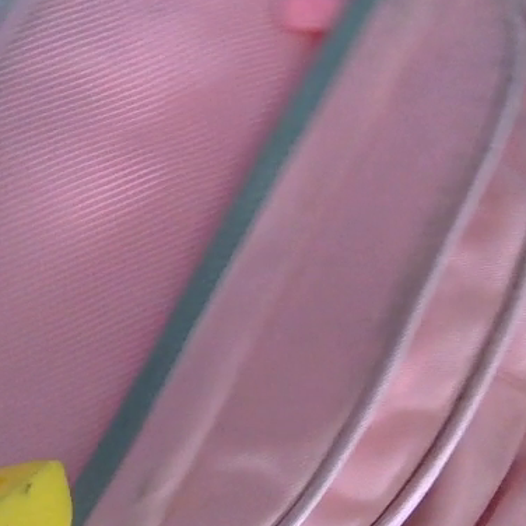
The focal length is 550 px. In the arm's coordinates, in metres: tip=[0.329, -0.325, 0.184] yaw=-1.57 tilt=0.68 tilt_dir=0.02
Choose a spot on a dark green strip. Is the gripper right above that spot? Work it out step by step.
Dark green strip: pixel (126, 424)
Going straight down, the gripper lands at: (310, 428)
Gap right in the picture ≈ -0.049 m
Gap up in the picture ≈ 0.000 m
Picture right, in the arm's axes = (cos(yaw), sin(yaw)) = (cos(-1.57), sin(-1.57)) = (0.001, -1.000)
Picture up, in the arm's axes = (-sin(yaw), cos(yaw)) = (1.000, 0.001)
Move = gap right · picture right + gap up · picture up = -0.049 · (0.001, -1.000) + 0.000 · (1.000, 0.001) = (0.000, 0.049) m
Target = tip + move = (0.329, -0.325) + (0.000, 0.049) = (0.329, -0.276) m
Length of the move = √(0.000² + 0.049²) = 0.049 m
Lined up (within 0.02 m)? 0.049 ≥ 0.02, so no
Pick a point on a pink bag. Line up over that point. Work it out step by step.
Pink bag: pixel (263, 238)
Going straight down, the gripper lands at: (310, 428)
Gap right in the picture ≈ -0.014 m
Gap up in the picture ≈ 0.051 m
Picture right, in the arm's axes = (cos(yaw), sin(yaw)) = (cos(-1.57), sin(-1.57)) = (0.001, -1.000)
Picture up, in the arm's axes = (-sin(yaw), cos(yaw)) = (1.000, 0.001)
Move = gap right · picture right + gap up · picture up = -0.014 · (0.001, -1.000) + 0.051 · (1.000, 0.001) = (0.051, 0.014) m
Target = tip + move = (0.329, -0.325) + (0.051, 0.014) = (0.380, -0.311) m
Length of the move = √(0.051² + 0.014²) = 0.053 m
Lined up already (within 0.02 m)? 0.053 ≥ 0.02, so no
